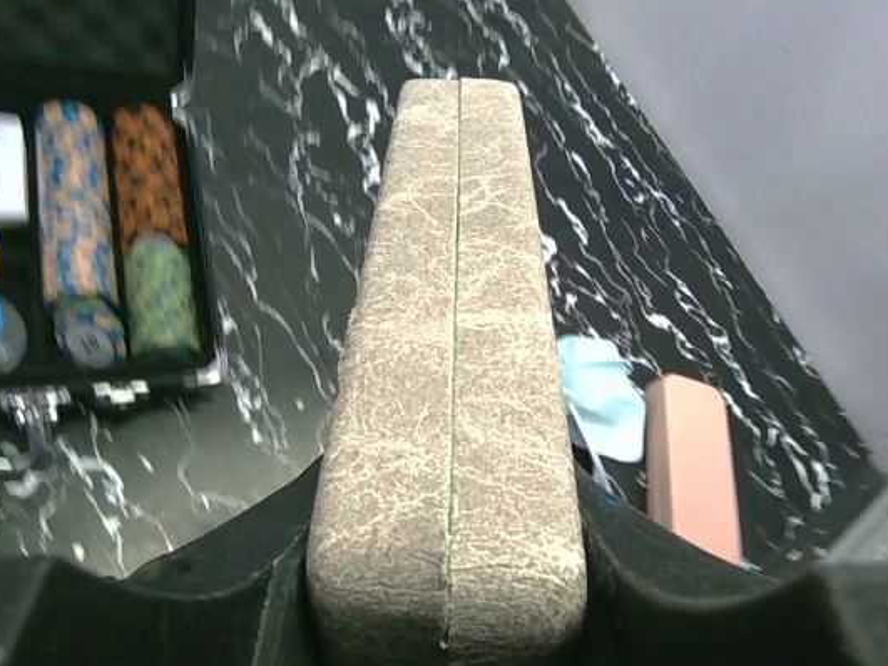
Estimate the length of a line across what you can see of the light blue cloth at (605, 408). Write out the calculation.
Physical size ≈ 10.9 cm
Edge pixels: (596, 339), (613, 458)
Size in pixels = √((613 − 596)² + (458 − 339)²) = 120 px
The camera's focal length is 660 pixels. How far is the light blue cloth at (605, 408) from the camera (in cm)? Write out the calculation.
Distance = focal length × physical size / size in pixels = 660 × 10.9 / 120 = 60.0 cm
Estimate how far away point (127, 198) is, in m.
0.411
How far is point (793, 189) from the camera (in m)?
0.702
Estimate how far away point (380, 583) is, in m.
0.073
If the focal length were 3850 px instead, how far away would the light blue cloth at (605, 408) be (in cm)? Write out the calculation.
Distance = focal length × physical size / size in pixels = 3850 × 10.9 / 120 = 349.7 cm
